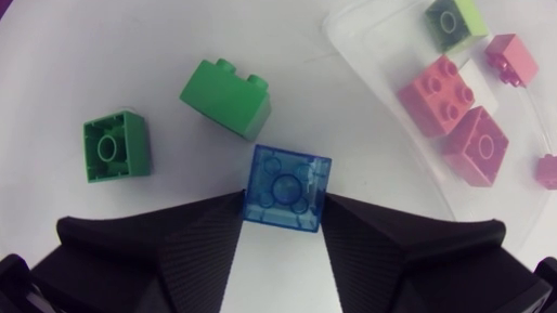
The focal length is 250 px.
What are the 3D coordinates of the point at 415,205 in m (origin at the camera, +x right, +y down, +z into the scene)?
(0.075, 0.029, 0.120)

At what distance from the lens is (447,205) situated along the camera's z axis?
0.392 ft

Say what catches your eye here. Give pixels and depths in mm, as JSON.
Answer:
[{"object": "studded brick", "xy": [228, 96], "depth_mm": 91}, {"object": "blue brick", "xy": [287, 187], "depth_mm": 116}, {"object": "upturned brick", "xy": [113, 147], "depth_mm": 108}]

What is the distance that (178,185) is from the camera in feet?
0.396

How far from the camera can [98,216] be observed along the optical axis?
120 mm

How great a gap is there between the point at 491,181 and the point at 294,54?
129mm

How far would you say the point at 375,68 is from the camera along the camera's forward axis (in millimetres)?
122

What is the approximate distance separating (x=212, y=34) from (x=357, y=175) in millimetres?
110

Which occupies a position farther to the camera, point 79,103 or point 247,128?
point 79,103

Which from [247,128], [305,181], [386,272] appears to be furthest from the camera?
[305,181]

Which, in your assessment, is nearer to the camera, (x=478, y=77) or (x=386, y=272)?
(x=386, y=272)

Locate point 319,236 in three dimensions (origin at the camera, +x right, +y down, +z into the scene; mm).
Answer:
(20, 41, 120)

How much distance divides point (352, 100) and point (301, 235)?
2.92 inches

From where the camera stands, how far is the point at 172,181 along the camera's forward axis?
0.121 metres

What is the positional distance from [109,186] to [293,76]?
0.123 meters

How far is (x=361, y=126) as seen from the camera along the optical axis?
12.1 centimetres

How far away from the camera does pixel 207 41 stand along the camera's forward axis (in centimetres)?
12.3

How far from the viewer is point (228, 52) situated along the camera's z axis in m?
0.123
